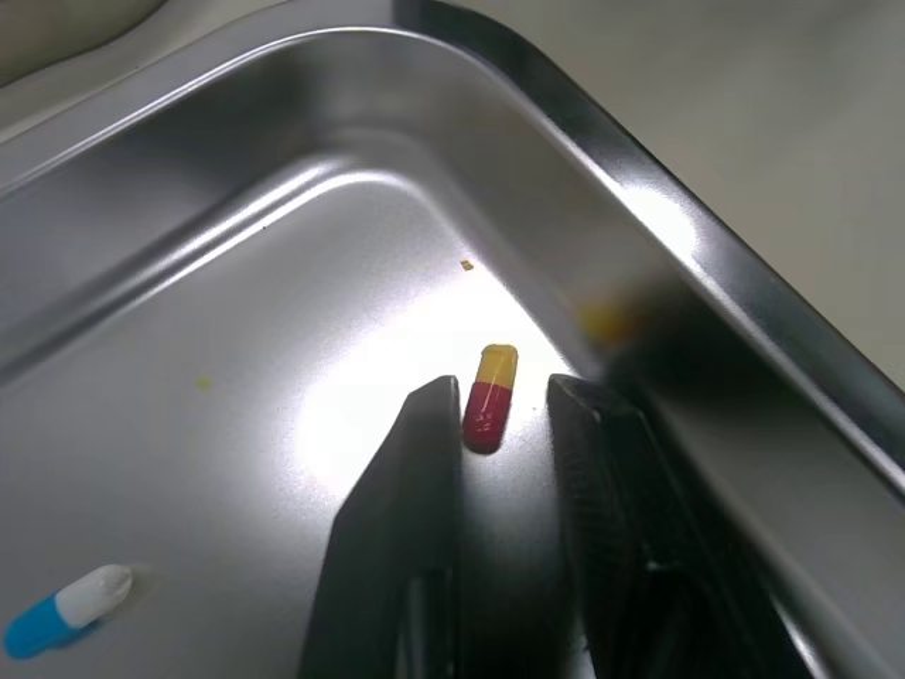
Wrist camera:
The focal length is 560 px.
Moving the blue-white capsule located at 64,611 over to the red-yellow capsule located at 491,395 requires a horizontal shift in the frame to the right.
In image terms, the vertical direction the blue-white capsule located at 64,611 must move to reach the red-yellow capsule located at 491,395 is up.
